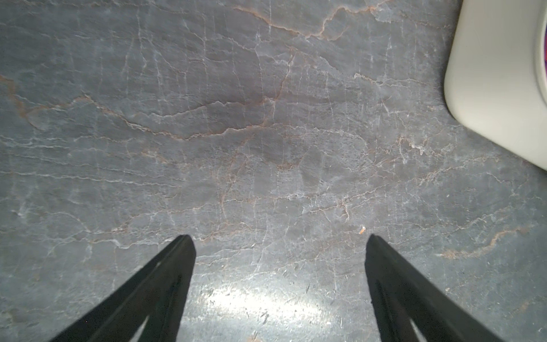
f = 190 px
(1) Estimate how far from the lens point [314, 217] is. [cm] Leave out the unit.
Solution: 18.1
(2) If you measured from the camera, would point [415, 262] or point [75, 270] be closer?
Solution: point [75, 270]
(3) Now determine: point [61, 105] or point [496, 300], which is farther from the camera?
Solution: point [496, 300]
